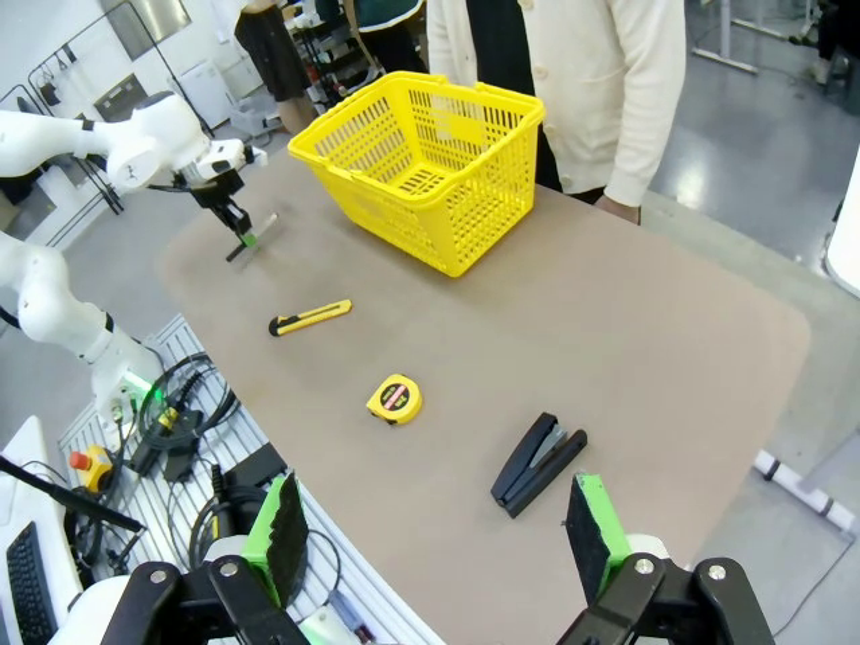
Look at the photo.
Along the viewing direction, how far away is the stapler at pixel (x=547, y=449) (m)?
0.511 metres
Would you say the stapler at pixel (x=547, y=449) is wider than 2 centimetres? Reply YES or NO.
YES
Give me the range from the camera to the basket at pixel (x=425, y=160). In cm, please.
89.4 centimetres
